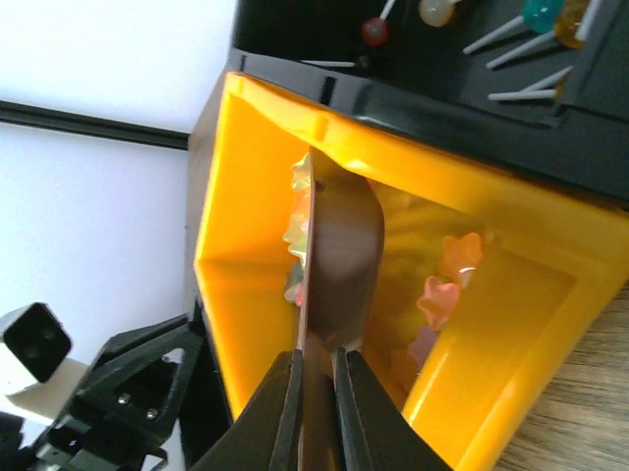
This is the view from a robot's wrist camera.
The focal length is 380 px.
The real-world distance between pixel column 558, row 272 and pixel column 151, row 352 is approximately 24 centimetres.
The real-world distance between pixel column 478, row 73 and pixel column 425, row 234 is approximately 7 centimetres.
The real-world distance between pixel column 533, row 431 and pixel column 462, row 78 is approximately 14 centimetres.
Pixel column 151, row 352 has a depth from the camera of 25 centimetres.
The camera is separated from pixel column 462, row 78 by 16 centimetres.
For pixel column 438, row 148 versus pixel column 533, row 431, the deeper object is pixel column 533, row 431.
